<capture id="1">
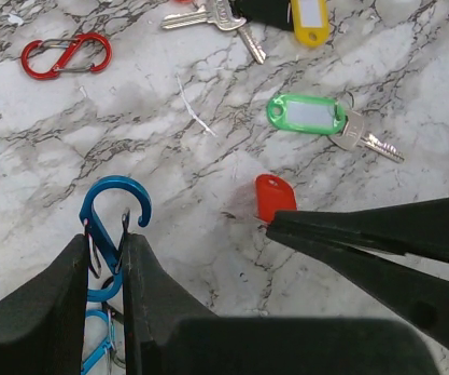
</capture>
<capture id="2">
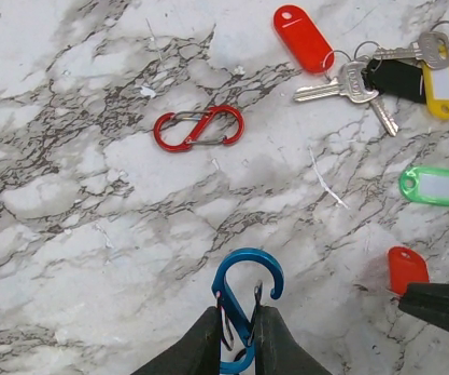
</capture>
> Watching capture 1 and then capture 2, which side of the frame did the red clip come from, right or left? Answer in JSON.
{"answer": "left"}
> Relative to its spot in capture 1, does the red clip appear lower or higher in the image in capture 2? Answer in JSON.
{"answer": "lower"}
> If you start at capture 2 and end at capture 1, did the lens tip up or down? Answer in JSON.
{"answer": "down"}
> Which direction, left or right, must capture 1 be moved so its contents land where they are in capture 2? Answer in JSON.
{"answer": "right"}
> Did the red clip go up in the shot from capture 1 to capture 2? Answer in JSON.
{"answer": "no"}
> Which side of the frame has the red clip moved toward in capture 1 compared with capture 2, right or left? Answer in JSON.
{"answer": "left"}
